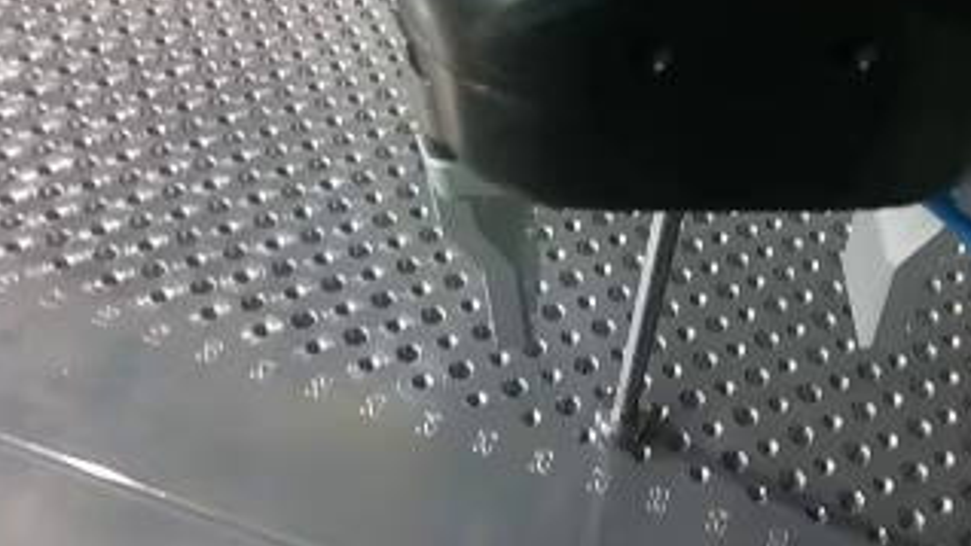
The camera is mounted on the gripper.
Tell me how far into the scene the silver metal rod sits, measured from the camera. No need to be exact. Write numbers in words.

twenty-five centimetres

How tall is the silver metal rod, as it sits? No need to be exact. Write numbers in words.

ten centimetres

